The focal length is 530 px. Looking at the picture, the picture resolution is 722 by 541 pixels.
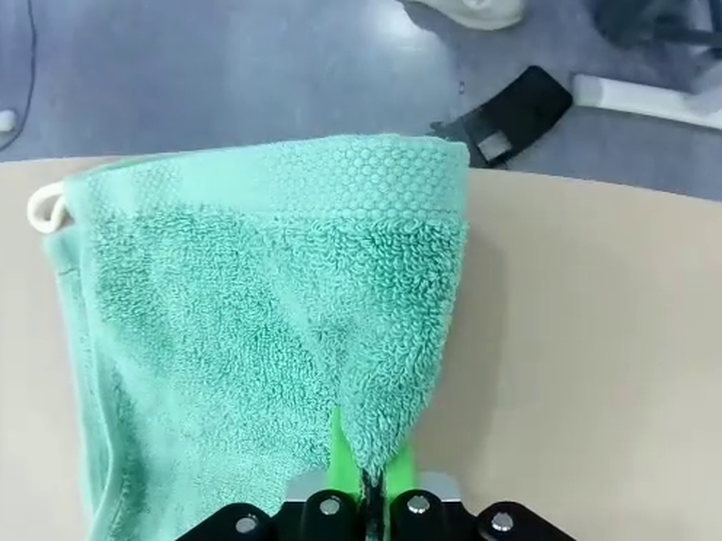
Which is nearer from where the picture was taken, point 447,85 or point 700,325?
point 700,325

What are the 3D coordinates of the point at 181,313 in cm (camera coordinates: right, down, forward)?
(-5.7, 1.3, 16.0)

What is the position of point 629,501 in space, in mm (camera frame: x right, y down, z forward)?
(106, 89, 175)

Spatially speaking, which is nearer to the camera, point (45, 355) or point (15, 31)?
point (45, 355)

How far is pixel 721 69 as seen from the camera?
0.78 meters

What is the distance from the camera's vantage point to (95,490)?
0.624 feet

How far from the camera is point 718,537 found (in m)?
0.17

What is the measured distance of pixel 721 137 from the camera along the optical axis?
0.91 m

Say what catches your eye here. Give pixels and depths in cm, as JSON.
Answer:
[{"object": "terry cloth", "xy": [251, 322], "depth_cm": 15.1}]

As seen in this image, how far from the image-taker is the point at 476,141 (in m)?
0.97

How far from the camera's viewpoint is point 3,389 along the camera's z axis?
0.24 meters

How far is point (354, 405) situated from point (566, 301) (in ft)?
0.29

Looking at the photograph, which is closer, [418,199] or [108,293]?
[418,199]

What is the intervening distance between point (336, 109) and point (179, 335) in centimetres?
96.2

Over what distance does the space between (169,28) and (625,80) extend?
3.367 ft

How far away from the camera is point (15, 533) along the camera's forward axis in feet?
0.84

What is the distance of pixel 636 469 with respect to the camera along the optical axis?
174mm

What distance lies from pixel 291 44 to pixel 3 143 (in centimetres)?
94.4
